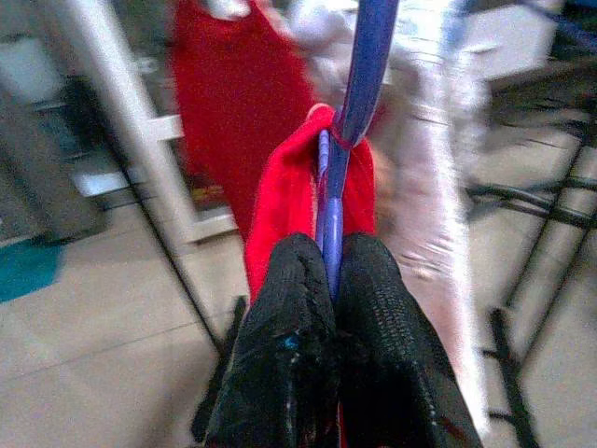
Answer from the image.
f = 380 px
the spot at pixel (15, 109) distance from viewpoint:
1037 millimetres
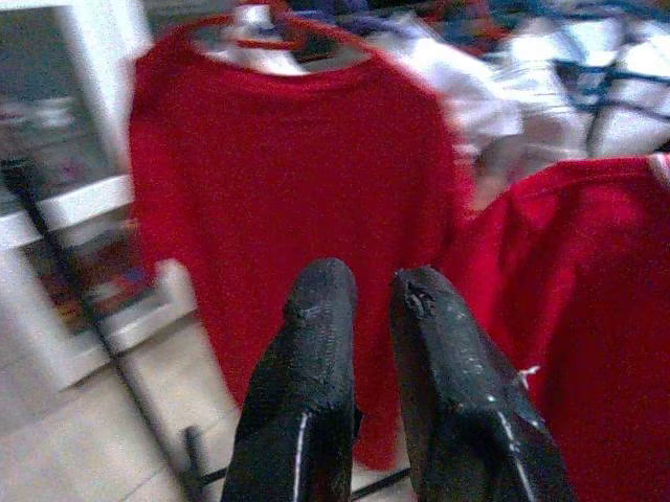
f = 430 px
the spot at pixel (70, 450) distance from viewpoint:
885 millimetres
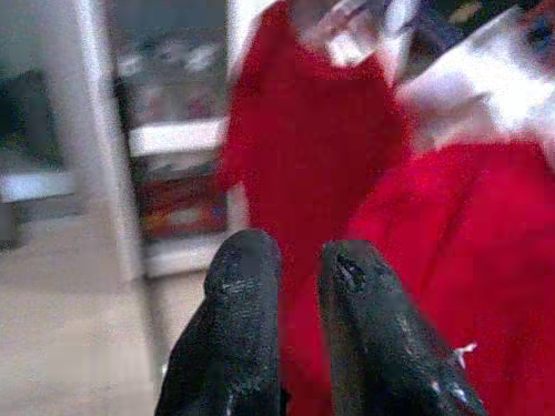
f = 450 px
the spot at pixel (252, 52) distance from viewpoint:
571 millimetres
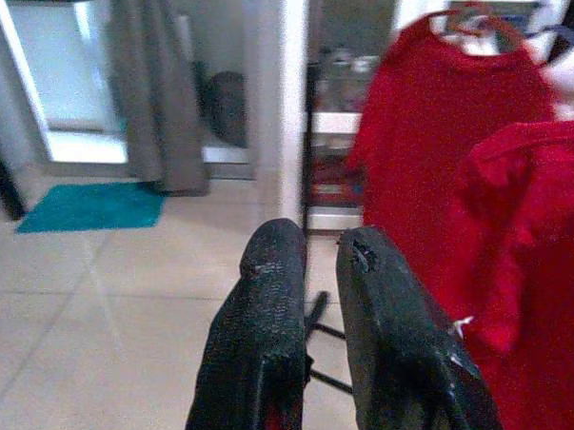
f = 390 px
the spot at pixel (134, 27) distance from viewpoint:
1172 millimetres
